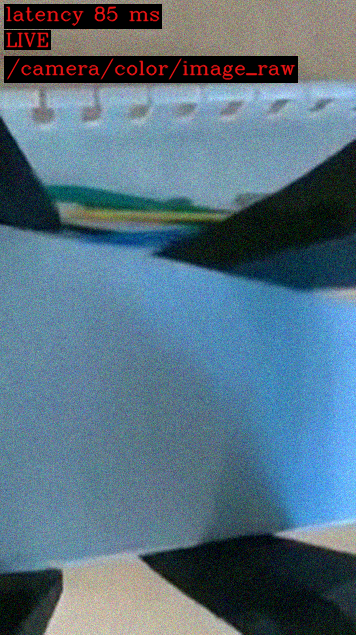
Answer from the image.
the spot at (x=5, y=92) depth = 20.3 cm.
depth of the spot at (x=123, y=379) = 10.2 cm.
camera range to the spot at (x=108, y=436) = 9.9 cm.
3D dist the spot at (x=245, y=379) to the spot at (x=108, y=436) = 3.2 cm.
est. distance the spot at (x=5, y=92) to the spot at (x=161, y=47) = 5.0 cm.
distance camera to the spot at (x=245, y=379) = 12.2 cm.
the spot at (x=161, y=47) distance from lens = 21.0 cm.
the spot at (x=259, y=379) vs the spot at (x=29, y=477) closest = The spot at (x=29, y=477).
